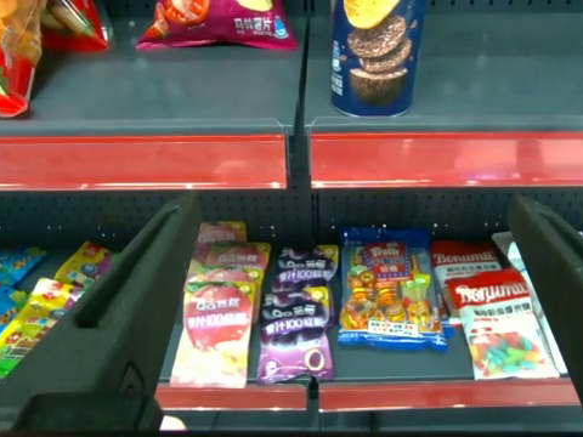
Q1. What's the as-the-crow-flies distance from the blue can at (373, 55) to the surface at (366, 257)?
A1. Approximately 44.8 centimeters

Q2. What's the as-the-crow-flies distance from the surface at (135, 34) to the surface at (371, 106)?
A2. Approximately 32.9 centimeters

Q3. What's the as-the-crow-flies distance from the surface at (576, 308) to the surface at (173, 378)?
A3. Approximately 58.4 centimeters

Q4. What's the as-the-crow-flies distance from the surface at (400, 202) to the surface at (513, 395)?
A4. Approximately 34.9 centimeters

